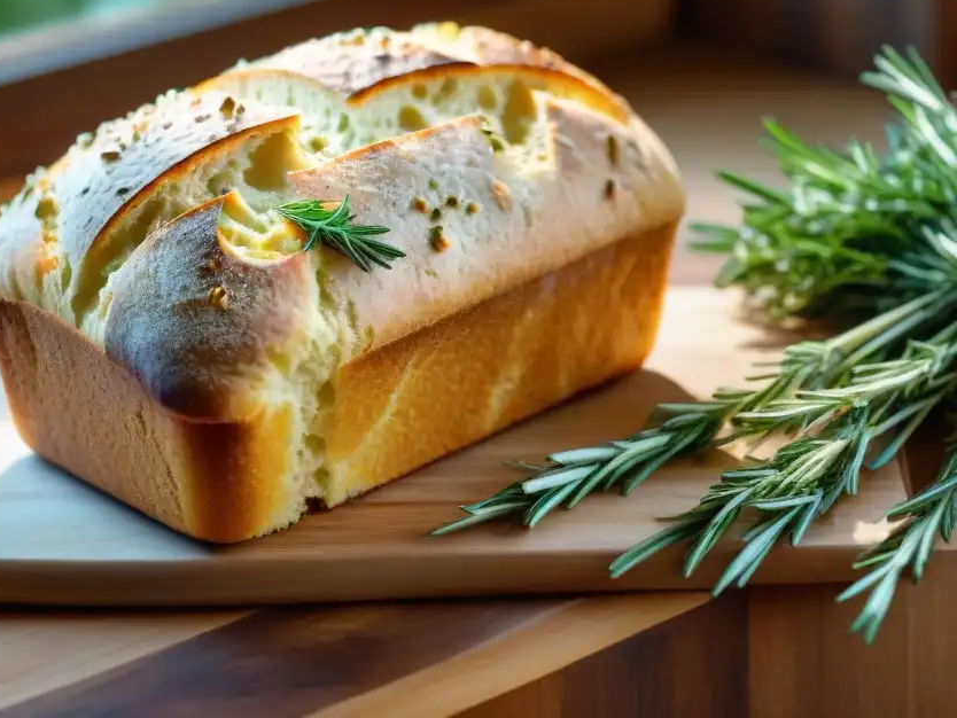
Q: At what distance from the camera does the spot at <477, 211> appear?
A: 80.1 centimeters
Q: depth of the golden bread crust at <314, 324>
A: 75.4 centimeters
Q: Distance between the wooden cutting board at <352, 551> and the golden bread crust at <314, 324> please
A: 7.0 centimeters
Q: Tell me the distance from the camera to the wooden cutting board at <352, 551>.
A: 75.9 centimeters
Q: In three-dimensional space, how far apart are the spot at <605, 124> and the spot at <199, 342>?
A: 18.7 centimeters
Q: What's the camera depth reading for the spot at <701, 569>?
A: 75.7 centimeters
